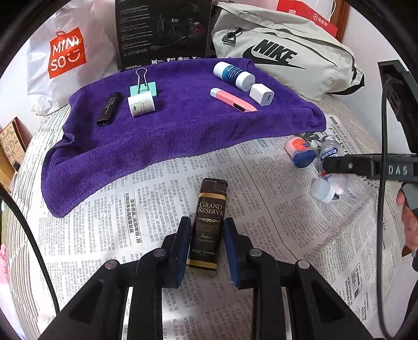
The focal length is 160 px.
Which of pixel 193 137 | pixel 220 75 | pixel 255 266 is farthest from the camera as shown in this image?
pixel 220 75

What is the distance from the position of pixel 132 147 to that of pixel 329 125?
12.58 inches

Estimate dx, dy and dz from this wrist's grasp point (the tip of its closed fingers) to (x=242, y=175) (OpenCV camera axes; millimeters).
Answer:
(36, -41, 25)

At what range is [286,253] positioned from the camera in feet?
0.38

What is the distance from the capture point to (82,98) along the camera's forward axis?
0.17m

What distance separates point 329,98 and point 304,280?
541 millimetres

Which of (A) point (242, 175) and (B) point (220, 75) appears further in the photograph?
(B) point (220, 75)

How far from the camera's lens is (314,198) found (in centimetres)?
14.6

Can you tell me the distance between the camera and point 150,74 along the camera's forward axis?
0.750ft

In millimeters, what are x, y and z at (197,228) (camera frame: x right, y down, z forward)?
(-7, 34, 114)

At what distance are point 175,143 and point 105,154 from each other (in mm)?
65

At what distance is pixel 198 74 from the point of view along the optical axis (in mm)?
259

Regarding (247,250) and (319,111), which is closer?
(247,250)

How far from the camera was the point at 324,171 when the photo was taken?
0.495ft

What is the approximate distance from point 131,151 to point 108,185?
1.81 inches

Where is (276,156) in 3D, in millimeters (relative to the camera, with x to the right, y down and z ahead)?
(82, -29, 174)

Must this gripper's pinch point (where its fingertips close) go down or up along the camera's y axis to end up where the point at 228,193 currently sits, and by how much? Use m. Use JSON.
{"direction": "up", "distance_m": 0.024}

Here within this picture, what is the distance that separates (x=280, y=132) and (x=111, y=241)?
22.3cm

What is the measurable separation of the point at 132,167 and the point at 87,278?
0.368 feet

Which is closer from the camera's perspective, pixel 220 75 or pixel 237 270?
pixel 237 270

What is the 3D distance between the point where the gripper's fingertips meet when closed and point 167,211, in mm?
35

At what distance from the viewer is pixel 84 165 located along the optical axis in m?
0.11

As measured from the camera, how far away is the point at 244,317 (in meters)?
0.08

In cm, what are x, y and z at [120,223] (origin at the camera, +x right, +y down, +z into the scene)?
(-7.3, 3.6, 12.0)

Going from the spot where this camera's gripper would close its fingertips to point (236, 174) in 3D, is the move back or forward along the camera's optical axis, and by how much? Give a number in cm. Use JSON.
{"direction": "forward", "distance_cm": 2.6}

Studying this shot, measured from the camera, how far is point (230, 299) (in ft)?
0.30

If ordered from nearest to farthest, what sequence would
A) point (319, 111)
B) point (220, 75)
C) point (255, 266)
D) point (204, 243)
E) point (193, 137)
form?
point (255, 266) < point (204, 243) < point (193, 137) < point (319, 111) < point (220, 75)
